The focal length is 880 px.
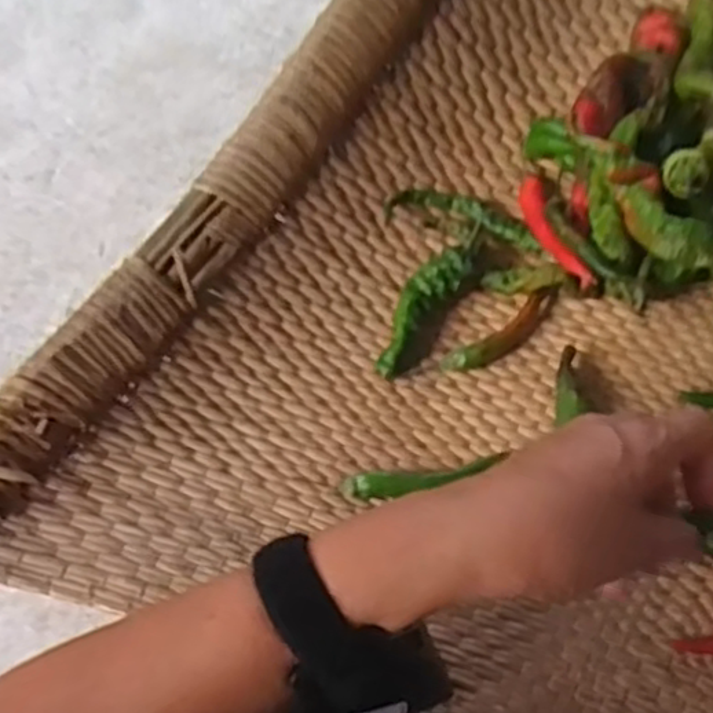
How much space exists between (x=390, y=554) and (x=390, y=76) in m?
0.325

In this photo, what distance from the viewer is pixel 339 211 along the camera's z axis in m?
0.510

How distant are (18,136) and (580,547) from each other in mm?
1249

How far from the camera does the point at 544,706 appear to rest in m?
0.358

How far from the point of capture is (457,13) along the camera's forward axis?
539 millimetres

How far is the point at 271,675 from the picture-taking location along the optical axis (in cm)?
28.2

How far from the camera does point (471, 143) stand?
54.6 cm

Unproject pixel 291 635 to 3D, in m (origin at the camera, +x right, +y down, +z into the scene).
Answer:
(-0.022, 0.092, 0.283)

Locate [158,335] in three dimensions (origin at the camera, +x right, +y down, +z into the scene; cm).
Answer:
(-9.8, -0.9, 45.8)

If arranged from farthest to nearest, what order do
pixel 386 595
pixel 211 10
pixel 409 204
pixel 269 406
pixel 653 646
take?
pixel 211 10, pixel 409 204, pixel 269 406, pixel 653 646, pixel 386 595

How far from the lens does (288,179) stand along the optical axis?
49.1 centimetres

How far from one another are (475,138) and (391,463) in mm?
214

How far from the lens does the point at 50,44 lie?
1460mm

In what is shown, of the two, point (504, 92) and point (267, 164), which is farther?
point (504, 92)

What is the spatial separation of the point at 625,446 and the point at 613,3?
0.369 metres

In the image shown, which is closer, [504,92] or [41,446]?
[41,446]

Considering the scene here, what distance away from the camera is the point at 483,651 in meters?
0.381

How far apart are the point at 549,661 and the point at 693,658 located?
0.066 m

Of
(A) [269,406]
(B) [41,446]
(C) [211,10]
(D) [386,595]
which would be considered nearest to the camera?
(D) [386,595]

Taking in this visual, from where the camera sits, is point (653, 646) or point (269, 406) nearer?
point (653, 646)

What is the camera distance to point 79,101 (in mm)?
1379

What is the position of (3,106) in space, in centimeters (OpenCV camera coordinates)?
(-50.8, -35.3, 140.3)
